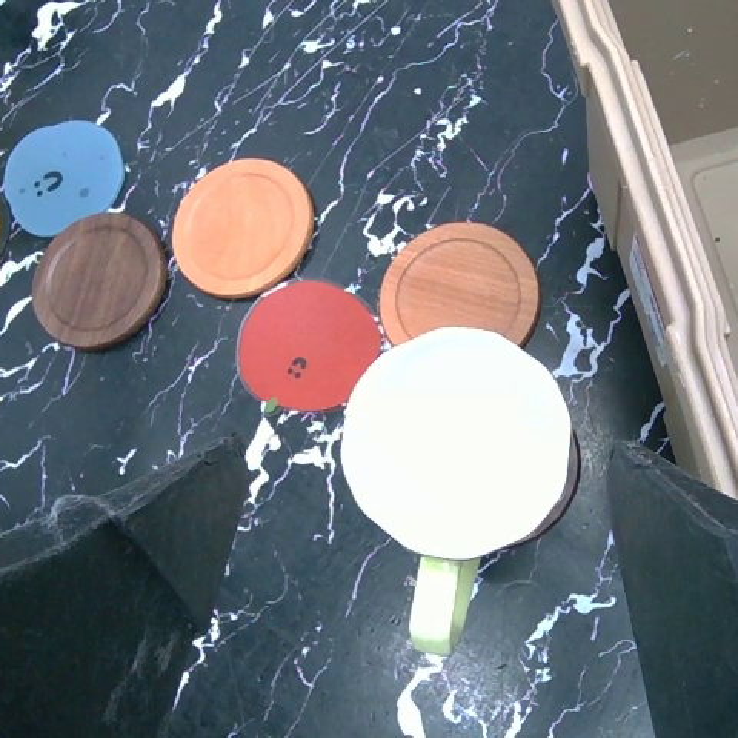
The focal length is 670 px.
Q: How far back from the lens is the red round coaster at <312, 339>? Answer in a sentence.
A: That's 38.2 centimeters.
Q: Is the orange-brown coaster at <245, 219> small enough across to fit a 6 centimeters opening? Yes or no?
A: No
Q: Tell me how far it is between the orange-brown coaster at <245, 219> and the red round coaster at <312, 339>. Answer in a sentence.
A: The distance is about 8.9 centimeters.
